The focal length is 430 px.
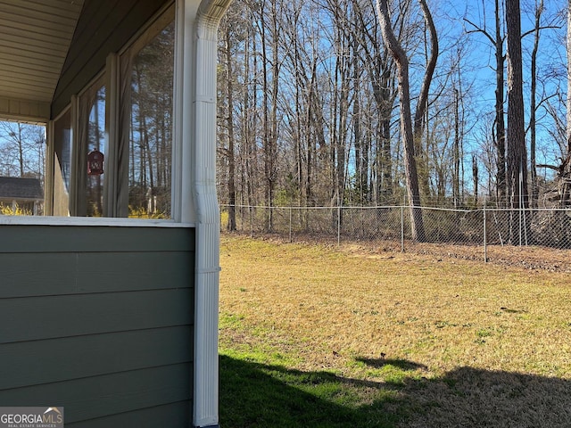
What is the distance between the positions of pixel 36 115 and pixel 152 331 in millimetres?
4559

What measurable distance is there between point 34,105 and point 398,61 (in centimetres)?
865

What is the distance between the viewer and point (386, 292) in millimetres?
6086

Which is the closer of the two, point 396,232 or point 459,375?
point 459,375

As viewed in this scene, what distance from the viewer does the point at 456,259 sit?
8.40m

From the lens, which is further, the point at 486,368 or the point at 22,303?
the point at 486,368

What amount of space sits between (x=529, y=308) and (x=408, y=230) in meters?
5.31

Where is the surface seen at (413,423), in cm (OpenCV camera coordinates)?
(75, 122, 254)

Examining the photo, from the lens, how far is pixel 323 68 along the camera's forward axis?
16.1 meters

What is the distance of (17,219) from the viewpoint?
1.63m

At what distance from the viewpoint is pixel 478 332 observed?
4246 mm

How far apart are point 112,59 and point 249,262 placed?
663 centimetres

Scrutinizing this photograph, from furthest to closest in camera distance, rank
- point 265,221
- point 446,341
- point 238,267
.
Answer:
1. point 265,221
2. point 238,267
3. point 446,341

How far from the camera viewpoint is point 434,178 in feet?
46.7

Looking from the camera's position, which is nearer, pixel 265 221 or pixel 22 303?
pixel 22 303

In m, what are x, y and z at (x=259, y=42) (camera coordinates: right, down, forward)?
(-0.97, -6.33, 15.97)

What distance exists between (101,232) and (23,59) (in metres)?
3.21

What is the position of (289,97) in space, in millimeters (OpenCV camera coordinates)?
(151, -4372, 16281)

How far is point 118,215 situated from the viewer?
300 cm

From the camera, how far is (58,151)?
16.8 ft

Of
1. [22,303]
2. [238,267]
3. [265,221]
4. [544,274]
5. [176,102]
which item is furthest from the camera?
[265,221]

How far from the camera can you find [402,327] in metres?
4.42

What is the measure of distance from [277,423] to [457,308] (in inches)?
133
